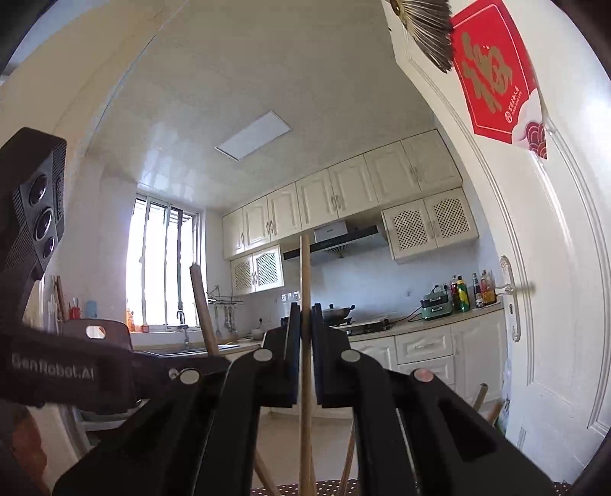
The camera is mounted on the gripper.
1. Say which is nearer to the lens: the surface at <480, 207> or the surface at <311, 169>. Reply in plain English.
The surface at <480, 207>, by the look of it.
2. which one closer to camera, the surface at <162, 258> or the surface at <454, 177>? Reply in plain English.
The surface at <454, 177> is nearer.
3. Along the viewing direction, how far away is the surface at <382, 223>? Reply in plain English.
2.0 meters, roughly.
